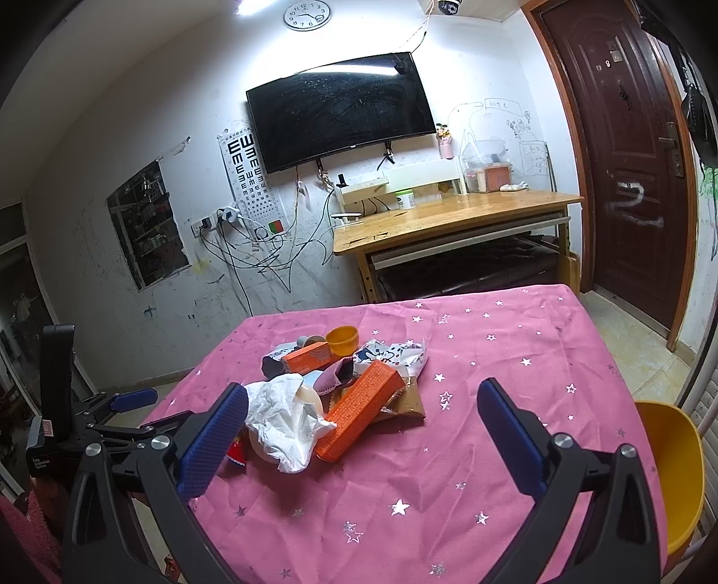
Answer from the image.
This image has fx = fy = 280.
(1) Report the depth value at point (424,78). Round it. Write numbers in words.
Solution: forty-six inches
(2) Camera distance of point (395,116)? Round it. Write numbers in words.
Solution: forty-eight inches
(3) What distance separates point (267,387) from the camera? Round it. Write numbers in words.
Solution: nine inches
